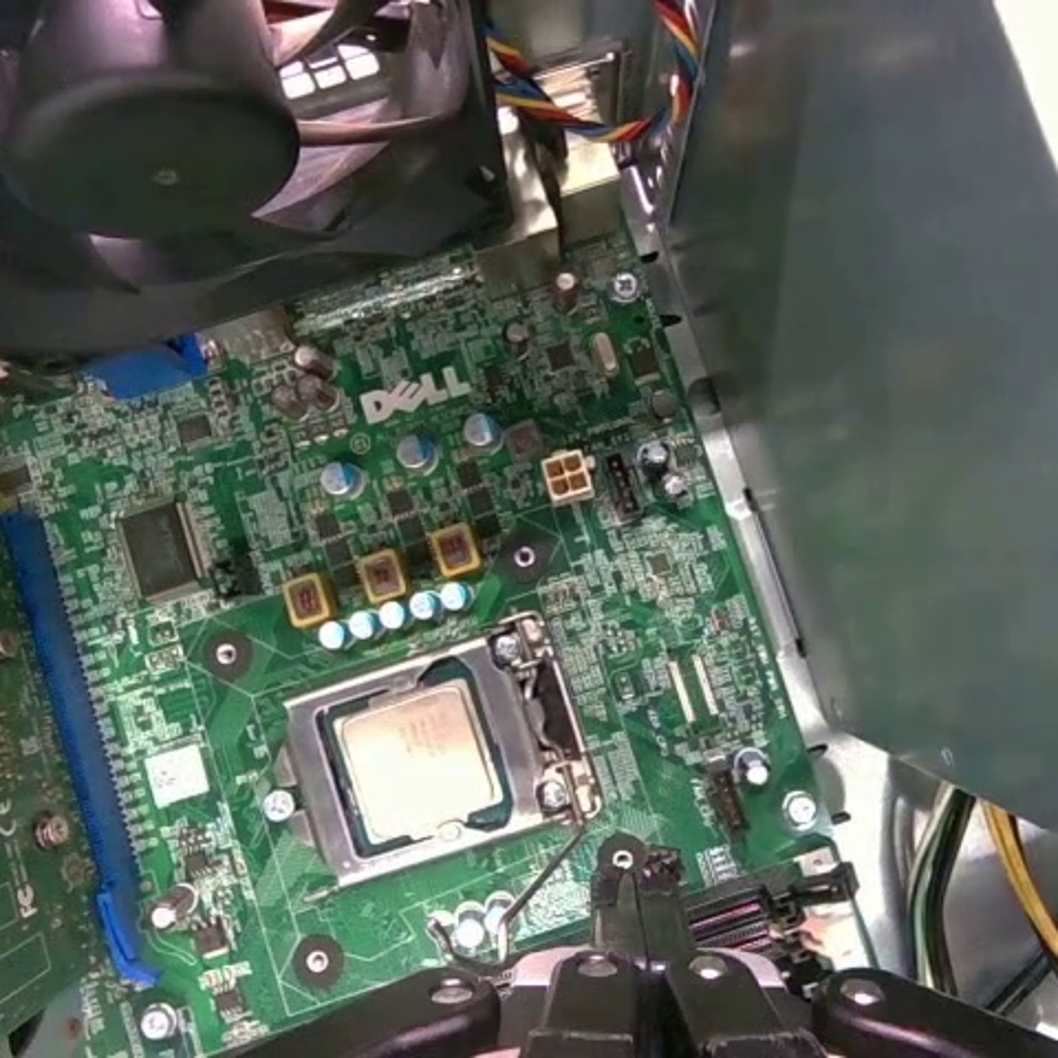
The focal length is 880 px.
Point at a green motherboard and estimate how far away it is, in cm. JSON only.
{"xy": [402, 589], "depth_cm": 20.4}
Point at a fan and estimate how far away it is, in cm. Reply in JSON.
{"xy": [104, 181], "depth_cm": 11.5}
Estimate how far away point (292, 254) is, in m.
0.162
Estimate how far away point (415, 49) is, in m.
0.143
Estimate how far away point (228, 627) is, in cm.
21.0
